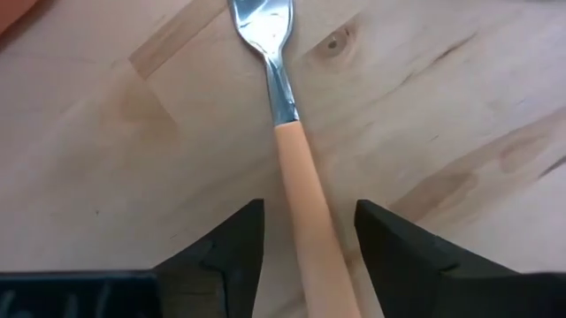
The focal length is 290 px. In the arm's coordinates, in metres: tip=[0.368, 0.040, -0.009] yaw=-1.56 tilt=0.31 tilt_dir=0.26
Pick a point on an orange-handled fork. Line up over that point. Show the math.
Orange-handled fork: pixel (292, 151)
Where the gripper would land: (312, 211)
Error right in the picture ≈ -0.007 m
Error up in the picture ≈ 0.023 m
Picture right, in the arm's axes = (cos(yaw), sin(yaw)) = (cos(-1.56), sin(-1.56)) = (0.011, -1.000)
Picture up, in the arm's axes = (-sin(yaw), cos(yaw)) = (1.000, 0.011)
Move = error right * picture right + error up * picture up = -0.007 * (0.011, -1.000) + 0.023 * (1.000, 0.011) = (0.023, 0.007) m
Goal = tip + move = (0.368, 0.040) + (0.023, 0.007) = (0.391, 0.047) m
Length of the move = sqrt(0.023^2 + 0.007^2) = 0.024 m
Lined up before the move (within 0.02 m)? 0.024 >= 0.02, so no
